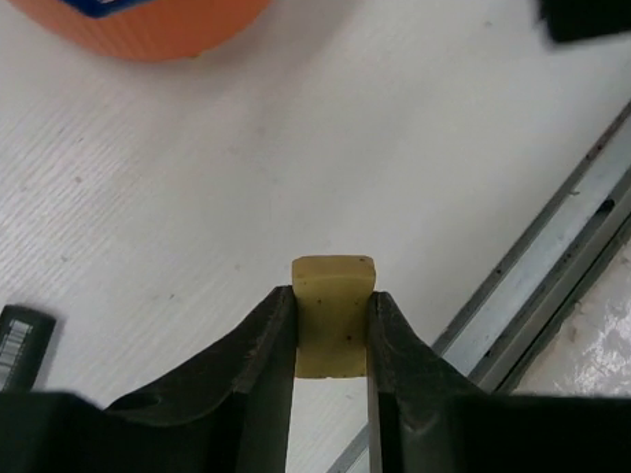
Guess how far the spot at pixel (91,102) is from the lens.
Around 27.1 cm.
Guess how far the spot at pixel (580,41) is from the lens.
Around 7.5 cm.
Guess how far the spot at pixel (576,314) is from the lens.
Around 29.6 cm.
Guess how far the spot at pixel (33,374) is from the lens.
Around 25.7 cm.
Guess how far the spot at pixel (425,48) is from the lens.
Around 29.0 cm.
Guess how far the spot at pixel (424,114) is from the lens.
Around 28.9 cm.
